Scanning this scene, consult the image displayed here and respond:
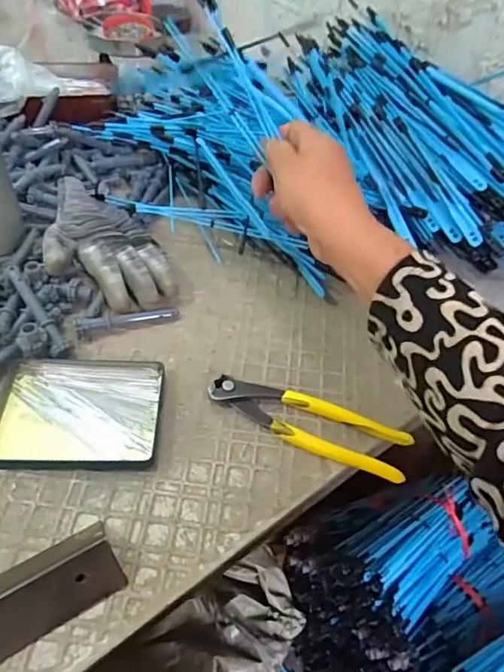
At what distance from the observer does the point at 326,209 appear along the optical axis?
0.35 meters

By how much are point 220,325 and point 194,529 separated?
0.19 metres

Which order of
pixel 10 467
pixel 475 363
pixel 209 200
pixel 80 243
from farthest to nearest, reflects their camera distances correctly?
pixel 209 200 > pixel 80 243 > pixel 10 467 > pixel 475 363

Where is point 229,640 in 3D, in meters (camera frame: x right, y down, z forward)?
(-0.037, 0.511, 0.879)

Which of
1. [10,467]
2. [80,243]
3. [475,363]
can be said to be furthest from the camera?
[80,243]

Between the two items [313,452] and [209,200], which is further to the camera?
[209,200]

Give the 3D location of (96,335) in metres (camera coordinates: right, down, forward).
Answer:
(-0.142, 0.000, 0.479)

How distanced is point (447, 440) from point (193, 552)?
0.611 feet

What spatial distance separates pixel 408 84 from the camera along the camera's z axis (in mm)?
563

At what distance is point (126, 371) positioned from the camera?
17.79 inches

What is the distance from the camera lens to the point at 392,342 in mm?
343

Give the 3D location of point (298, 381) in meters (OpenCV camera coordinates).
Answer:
(0.041, 0.040, 0.460)

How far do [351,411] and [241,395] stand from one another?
3.69 inches

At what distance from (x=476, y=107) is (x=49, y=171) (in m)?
0.46

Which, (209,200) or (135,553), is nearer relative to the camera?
(135,553)

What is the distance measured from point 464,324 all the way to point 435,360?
0.03 m

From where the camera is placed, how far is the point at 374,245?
1.116ft

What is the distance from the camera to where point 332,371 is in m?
0.47

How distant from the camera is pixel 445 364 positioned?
0.31 meters

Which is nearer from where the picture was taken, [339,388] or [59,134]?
[339,388]

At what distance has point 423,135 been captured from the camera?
1.769 ft

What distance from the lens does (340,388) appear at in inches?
18.09

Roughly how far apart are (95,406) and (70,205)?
239 mm
